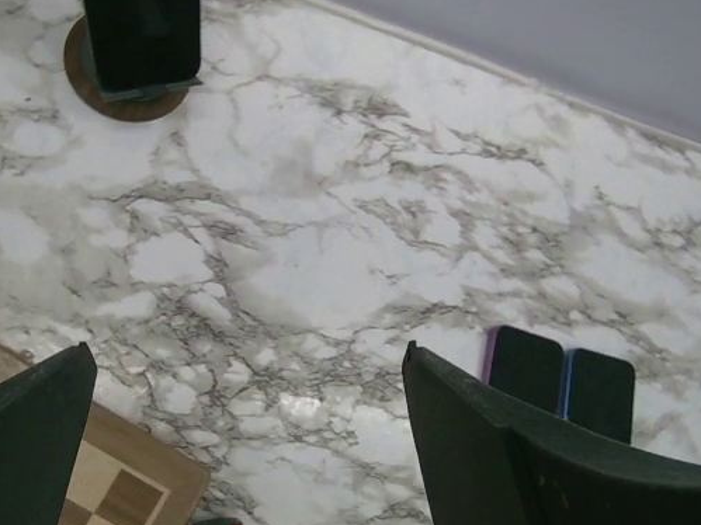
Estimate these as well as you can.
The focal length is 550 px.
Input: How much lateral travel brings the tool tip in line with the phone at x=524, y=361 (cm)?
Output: Right: 21.7 cm
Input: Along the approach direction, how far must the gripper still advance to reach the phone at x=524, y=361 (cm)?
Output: 16.4 cm
